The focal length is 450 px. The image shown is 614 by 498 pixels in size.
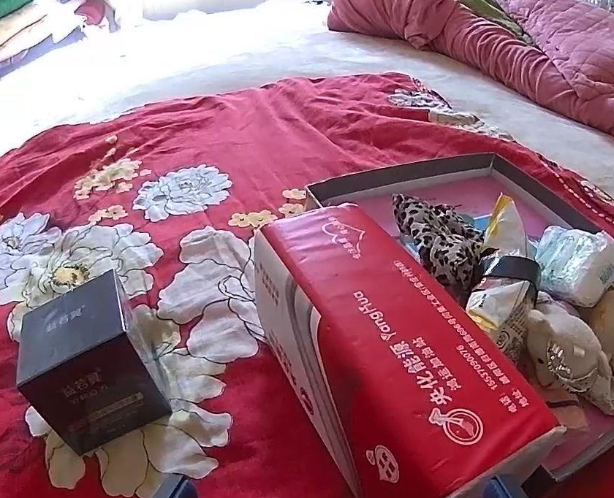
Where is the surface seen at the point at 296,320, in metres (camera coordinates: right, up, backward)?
(-0.005, -0.034, -0.212)

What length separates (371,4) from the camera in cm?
104.2

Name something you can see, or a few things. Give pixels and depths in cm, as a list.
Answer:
- red tissue pack [393, 364]: 17.3 cm
- red floral quilt [4, 493]: 20.4 cm
- dark box [88, 356]: 21.6 cm

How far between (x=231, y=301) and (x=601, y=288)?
0.826 ft

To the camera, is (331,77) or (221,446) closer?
(221,446)

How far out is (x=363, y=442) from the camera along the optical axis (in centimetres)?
16.9

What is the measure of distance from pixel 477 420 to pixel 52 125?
2.764 feet

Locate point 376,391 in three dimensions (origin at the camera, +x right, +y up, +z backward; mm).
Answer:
(27, -54, -164)

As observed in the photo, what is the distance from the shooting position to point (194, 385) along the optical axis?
0.27 meters

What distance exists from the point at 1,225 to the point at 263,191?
0.33 metres

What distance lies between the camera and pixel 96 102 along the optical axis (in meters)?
0.78

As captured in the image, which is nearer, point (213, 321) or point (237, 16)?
point (213, 321)

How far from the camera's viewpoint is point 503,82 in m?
0.82

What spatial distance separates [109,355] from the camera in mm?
222

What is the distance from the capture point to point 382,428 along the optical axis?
15.6 centimetres

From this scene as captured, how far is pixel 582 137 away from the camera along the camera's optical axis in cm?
62.1

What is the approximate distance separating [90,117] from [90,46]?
3.099 feet

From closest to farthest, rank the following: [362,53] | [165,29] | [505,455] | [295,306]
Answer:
[505,455]
[295,306]
[362,53]
[165,29]
